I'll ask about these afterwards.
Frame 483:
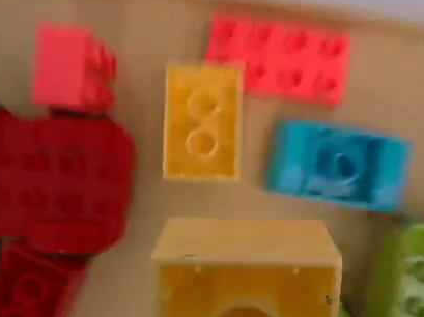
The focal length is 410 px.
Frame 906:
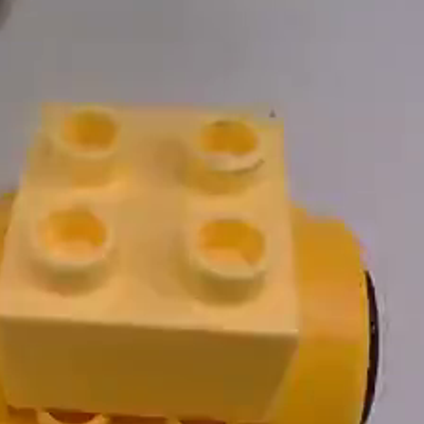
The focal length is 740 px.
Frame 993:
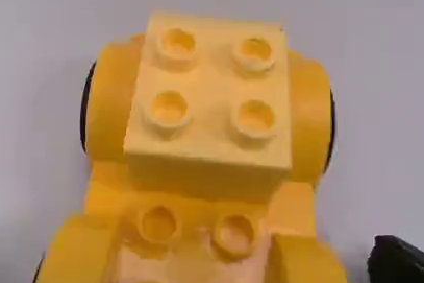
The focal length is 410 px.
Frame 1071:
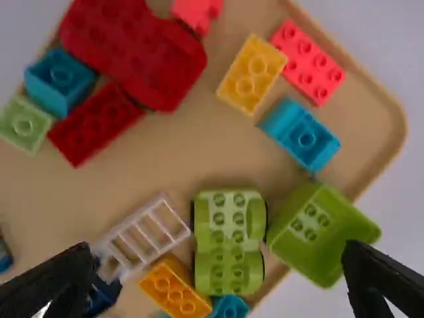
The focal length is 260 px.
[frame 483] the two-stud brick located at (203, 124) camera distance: 17 centimeters
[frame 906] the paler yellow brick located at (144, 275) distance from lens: 8 centimeters
